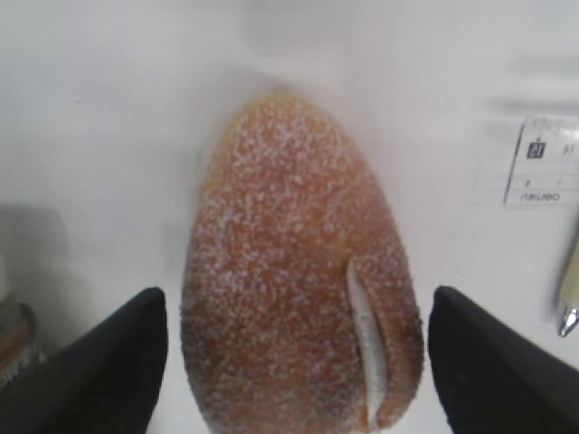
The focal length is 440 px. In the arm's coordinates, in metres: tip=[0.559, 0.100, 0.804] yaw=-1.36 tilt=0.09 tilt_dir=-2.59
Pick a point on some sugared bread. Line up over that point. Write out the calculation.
Sugared bread: at (290, 271)
Going straight down, the gripper lands at: (298, 319)
Error right in the picture ≈ -0.004 m
Error up in the picture ≈ 0.026 m
Picture right, in the arm's axes = (cos(yaw), sin(yaw)) = (cos(-1.36), sin(-1.36)) = (0.209, -0.978)
Picture up, in the arm's axes = (-sin(yaw), cos(yaw)) = (0.978, 0.209)
Move = error right × picture right + error up × picture up = -0.004 × (0.209, -0.978) + 0.026 × (0.978, 0.209) = (0.025, 0.009) m
Goal = tip + move = (0.559, 0.100) + (0.025, 0.009) = (0.584, 0.109) m
Length of the move = √(0.025² + 0.009²) = 0.027 m
Lined up to begin with (within 0.02 m)? 0.027 ≥ 0.02, so no
